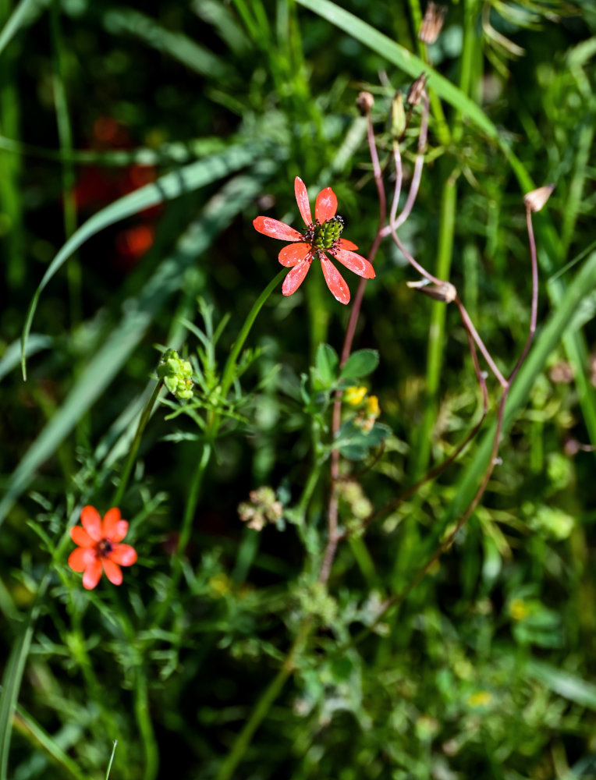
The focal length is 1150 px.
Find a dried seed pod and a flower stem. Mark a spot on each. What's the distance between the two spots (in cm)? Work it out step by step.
Dried seed pod: at (435, 290), depth ~ 21.3 cm
Flower stem: at (136, 445), depth ~ 21.3 cm
Gap across the image ~ 6.3 cm
Depth gap = 21.3 - 21.3 = 0.0 cm
Distance = sqrt(gap across the image**2 + depth gap**2) = sqrt(6.3**2 + 0.0**2) = 6.3 cm
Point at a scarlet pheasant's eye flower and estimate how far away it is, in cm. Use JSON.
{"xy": [315, 243], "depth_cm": 19.5}
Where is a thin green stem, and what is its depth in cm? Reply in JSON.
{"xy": [246, 331], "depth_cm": 19.8}
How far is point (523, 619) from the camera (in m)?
0.28
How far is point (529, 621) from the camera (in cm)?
27.7
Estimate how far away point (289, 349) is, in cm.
30.3
